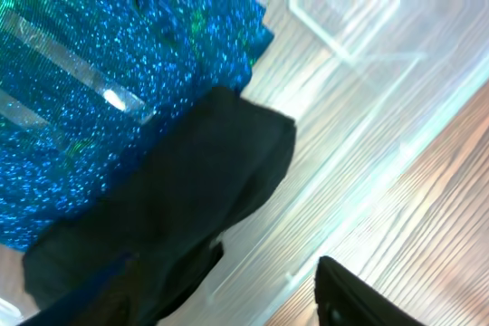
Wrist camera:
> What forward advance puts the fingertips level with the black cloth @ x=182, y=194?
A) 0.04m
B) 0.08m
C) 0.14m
B)
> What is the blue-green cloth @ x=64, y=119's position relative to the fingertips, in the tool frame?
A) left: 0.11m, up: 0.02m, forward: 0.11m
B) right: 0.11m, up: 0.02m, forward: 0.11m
A)
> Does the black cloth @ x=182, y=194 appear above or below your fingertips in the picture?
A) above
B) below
A)
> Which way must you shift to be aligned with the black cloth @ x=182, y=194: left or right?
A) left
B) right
A)
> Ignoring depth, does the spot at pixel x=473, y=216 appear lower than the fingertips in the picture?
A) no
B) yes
A)
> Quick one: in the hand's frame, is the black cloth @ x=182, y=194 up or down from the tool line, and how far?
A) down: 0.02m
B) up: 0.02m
A)
